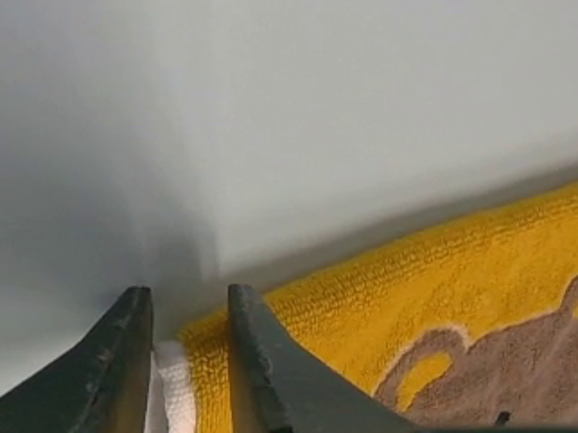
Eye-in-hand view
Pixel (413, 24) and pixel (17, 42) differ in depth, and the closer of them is pixel (17, 42).
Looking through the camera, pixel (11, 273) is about 12.4 centimeters away.
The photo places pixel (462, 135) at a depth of 18.8 centimeters.
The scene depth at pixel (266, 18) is 13.6 centimeters.
